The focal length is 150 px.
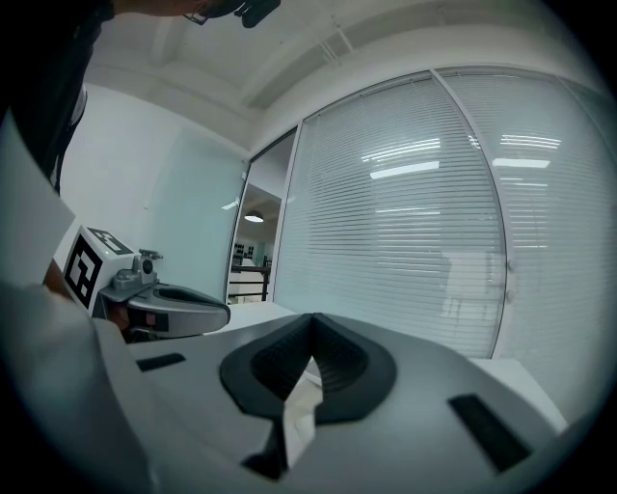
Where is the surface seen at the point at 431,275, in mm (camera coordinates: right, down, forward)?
(413, 111, 408)

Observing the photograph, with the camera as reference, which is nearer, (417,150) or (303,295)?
(417,150)

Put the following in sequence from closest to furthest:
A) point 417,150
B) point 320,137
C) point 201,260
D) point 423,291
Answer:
point 423,291 < point 417,150 < point 320,137 < point 201,260

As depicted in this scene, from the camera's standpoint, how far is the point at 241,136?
165.6cm

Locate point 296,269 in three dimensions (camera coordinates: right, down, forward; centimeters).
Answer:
(-8.0, 14.7, 79.6)

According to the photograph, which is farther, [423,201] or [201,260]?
[201,260]

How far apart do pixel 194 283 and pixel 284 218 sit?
1.209 metres

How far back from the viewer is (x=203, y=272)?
4.309 feet

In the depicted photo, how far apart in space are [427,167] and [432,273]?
1.368ft

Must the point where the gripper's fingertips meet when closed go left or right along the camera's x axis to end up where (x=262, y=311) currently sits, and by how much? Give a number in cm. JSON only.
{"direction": "left", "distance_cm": 23.9}

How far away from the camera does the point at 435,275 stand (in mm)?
400

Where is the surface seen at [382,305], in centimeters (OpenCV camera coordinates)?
(27.4, 23.8, 50.0)

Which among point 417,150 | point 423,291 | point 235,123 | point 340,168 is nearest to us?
point 423,291

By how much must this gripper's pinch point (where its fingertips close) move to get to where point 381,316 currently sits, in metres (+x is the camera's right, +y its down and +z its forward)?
(0.278, 0.231, 0.386)

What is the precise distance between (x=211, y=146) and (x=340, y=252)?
1863 mm

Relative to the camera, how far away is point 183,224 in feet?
3.827

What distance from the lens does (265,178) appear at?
221.3 cm

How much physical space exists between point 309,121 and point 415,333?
154.6 centimetres

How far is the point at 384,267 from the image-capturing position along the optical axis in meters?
0.522

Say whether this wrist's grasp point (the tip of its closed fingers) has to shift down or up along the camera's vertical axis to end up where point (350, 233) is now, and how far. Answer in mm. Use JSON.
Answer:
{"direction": "up", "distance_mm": 99}

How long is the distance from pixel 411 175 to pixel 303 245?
0.621 metres

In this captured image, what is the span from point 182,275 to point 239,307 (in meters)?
1.013

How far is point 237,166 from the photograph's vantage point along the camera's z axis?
1.584 meters

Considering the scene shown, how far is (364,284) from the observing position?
560 millimetres

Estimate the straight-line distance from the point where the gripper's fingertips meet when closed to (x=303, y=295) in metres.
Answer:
0.666

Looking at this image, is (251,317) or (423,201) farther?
(251,317)

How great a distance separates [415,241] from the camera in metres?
0.461
